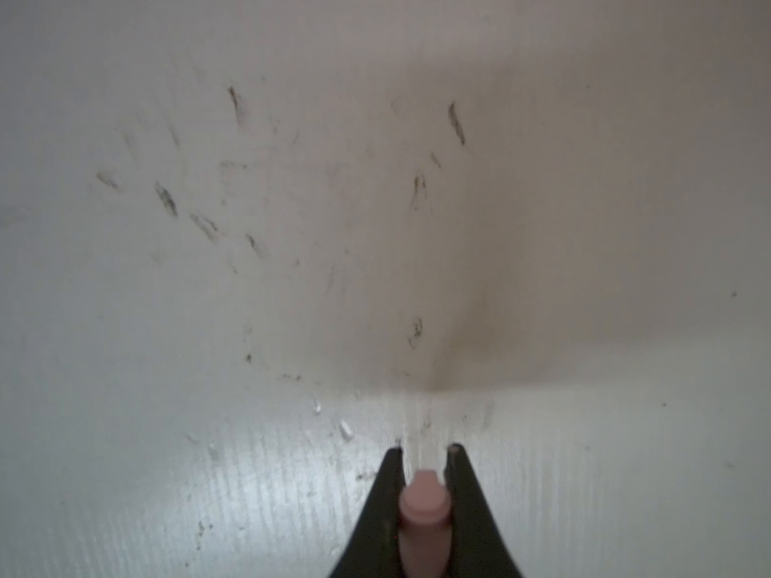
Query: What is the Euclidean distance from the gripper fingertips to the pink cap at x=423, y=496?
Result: about 2.2 cm
